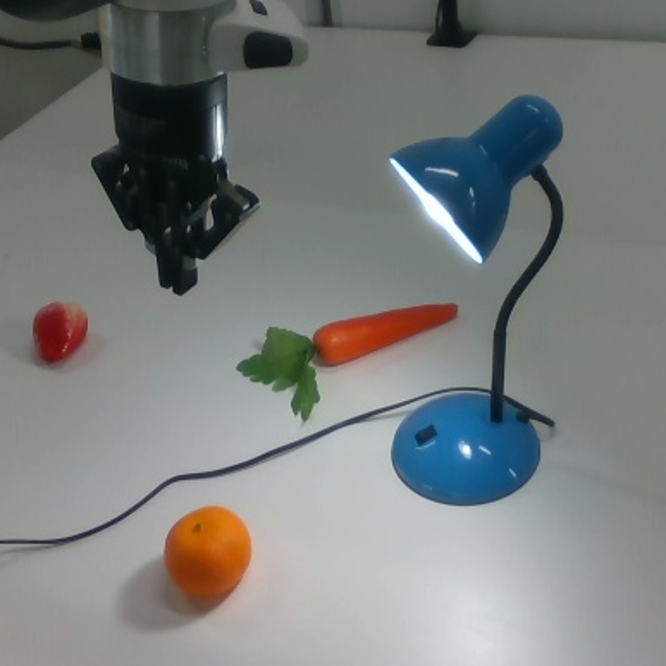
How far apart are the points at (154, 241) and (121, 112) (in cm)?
11.4
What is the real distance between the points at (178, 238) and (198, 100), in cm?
11.6
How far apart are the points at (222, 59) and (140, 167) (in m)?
0.110
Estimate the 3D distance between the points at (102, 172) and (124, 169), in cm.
1.7
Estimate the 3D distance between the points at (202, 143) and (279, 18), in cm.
9.4
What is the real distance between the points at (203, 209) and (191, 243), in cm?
2.6
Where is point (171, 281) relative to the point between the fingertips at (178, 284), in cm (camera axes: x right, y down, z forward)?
-0.5, -0.3, -0.2
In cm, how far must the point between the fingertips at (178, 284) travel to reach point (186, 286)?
1.8
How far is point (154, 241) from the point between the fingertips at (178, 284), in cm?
4.4
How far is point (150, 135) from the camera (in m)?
0.662
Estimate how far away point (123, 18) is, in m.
0.615
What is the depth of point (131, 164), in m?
0.721
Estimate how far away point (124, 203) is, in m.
0.744
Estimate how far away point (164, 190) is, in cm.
70.4
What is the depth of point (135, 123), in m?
0.662
